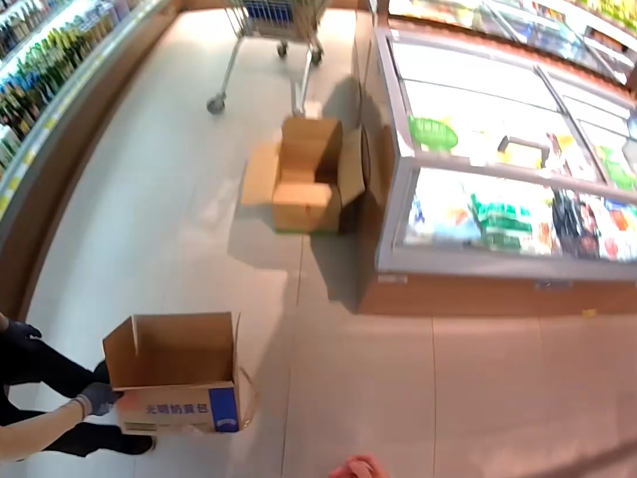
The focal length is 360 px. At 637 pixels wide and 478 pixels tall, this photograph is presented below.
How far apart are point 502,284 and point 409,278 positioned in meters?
0.407

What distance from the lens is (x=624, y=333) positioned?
1.516m

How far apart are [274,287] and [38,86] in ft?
6.025

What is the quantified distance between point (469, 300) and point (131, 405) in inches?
48.27

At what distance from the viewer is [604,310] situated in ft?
4.675

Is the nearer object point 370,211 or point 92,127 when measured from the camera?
point 370,211

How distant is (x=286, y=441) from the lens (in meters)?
1.195

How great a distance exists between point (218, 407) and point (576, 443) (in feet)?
6.130

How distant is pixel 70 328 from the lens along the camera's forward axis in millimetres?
1549

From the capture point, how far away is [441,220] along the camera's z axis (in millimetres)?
1027

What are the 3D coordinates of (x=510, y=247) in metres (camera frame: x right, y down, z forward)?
(0.646, 0.026, 1.079)

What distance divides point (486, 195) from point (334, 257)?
0.706 m

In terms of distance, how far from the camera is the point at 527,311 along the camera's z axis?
4.564ft

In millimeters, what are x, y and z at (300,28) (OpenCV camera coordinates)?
(-82, -1140, 1699)

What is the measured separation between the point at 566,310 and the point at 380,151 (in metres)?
1.185

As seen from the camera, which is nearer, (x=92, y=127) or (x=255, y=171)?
(x=255, y=171)

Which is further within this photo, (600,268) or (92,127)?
(92,127)

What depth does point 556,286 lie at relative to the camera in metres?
1.252

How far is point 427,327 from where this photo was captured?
143.4 cm

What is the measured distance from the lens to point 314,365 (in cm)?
136.4

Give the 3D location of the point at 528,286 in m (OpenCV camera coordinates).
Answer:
(0.844, 0.187, 1.248)
